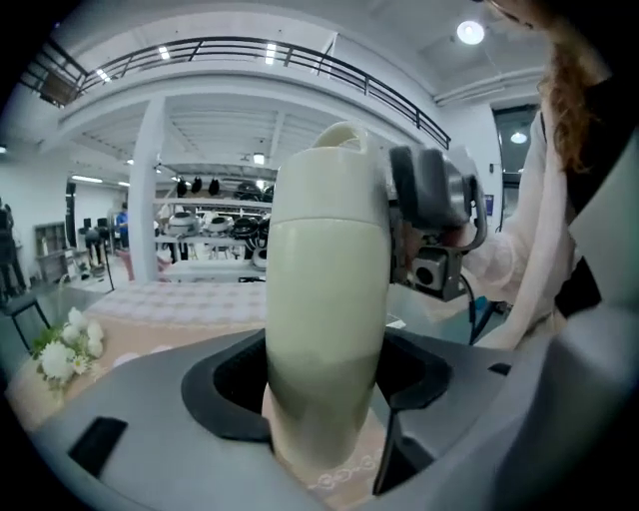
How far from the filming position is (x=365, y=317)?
0.196 ft

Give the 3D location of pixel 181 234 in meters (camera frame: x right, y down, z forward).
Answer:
(-1.467, -0.223, 1.248)

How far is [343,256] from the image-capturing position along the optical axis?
0.057 meters

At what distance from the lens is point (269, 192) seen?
5.331 ft

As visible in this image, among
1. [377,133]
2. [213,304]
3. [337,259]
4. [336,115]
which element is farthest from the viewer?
[377,133]

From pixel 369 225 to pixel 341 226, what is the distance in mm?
13

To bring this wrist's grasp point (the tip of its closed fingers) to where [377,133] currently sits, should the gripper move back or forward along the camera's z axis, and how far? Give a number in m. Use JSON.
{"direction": "forward", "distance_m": 1.584}

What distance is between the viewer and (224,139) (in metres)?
2.276

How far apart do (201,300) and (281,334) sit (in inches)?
18.61

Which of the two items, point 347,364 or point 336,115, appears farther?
point 336,115

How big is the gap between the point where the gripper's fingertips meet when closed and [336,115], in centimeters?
222.0

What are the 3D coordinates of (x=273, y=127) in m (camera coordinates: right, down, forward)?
(-0.824, -2.217, 2.084)

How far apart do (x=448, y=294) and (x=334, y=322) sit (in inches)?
4.85

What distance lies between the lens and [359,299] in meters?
0.059

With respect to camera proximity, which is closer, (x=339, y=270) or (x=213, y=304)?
(x=339, y=270)

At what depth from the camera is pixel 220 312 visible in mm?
344

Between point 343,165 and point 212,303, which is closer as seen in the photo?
point 343,165

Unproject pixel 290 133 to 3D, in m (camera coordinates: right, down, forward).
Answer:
(-0.552, -2.195, 2.251)

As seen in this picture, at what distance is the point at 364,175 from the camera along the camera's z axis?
60 mm

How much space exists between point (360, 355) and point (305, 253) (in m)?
0.053

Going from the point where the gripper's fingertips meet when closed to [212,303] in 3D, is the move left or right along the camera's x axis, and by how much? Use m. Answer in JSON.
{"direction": "left", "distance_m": 0.324}

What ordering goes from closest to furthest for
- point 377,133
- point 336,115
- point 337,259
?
point 337,259 → point 336,115 → point 377,133

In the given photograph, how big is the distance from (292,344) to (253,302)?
41.8cm

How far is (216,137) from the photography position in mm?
2154

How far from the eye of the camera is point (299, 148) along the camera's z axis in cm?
275.5

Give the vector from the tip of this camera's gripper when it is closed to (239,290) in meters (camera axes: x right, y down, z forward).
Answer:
(-0.289, 0.070, 0.366)

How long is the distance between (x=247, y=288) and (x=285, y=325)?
50.9 centimetres
